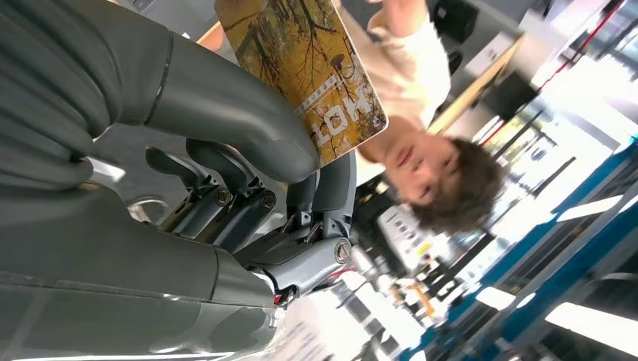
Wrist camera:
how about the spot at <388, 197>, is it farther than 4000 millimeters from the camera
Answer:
No
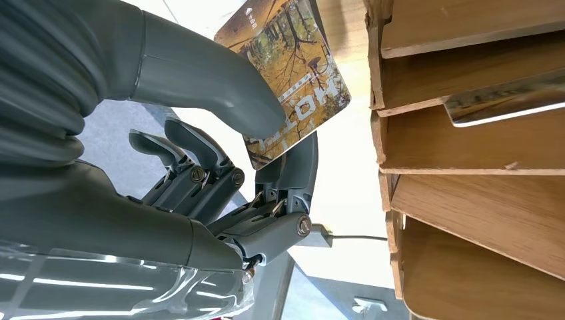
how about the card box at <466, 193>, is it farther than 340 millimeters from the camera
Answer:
No
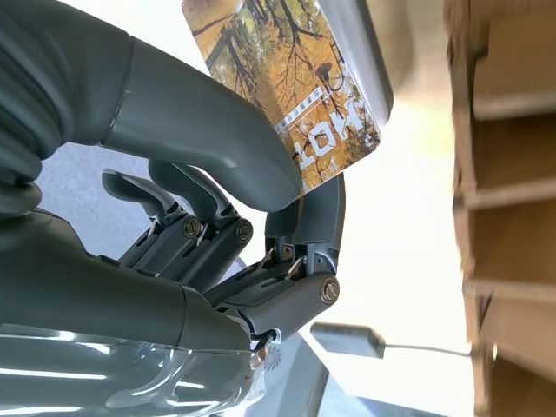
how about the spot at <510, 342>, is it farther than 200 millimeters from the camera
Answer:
No
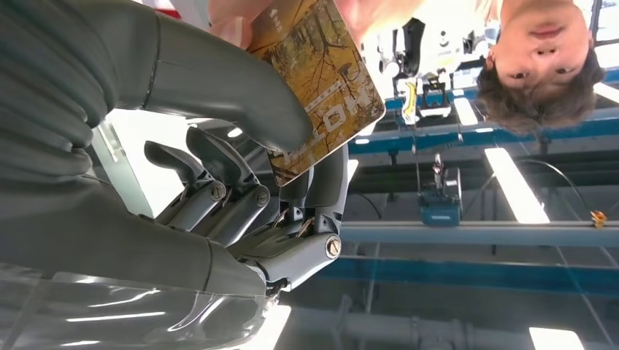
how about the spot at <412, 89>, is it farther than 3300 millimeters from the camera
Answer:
No
